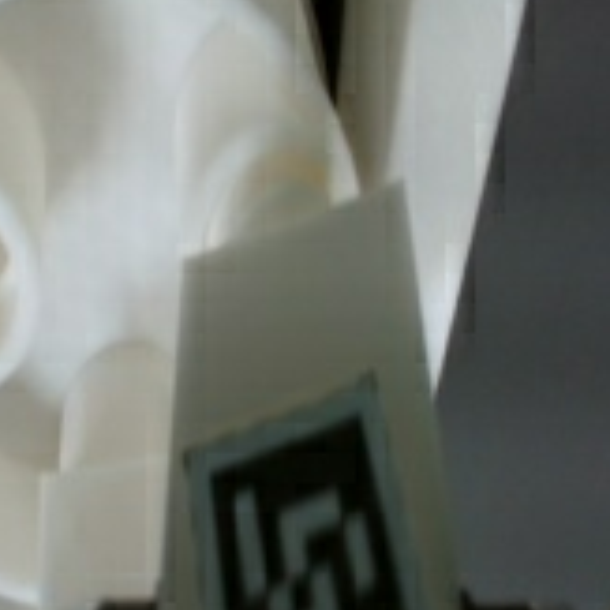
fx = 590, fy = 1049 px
Which is nearer in depth, the spot at [383, 301] or the spot at [462, 271]? Format: JSON

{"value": "spot at [383, 301]"}

What distance is there between the spot at [174, 174] and the spot at [383, 301]? Answer in m. Format: JSON

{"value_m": 0.061}

So how far away from us is the spot at [518, 170] in this picture? Answer in m. Format: JSON

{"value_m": 0.165}

Is the separation between the spot at [293, 480] and the camera under 0.049 m? Format: JSON

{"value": false}

Work out whether the spot at [312, 159] or the spot at [510, 188] is the more distant one. Format: JSON

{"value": "spot at [510, 188]"}

Camera-to-spot at [174, 174] range? Answer in m. Format: JSON

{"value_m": 0.124}

How far apart, point to point, are the spot at [293, 480] and the spot at [518, 170]? Answer in m. Format: JSON

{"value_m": 0.117}

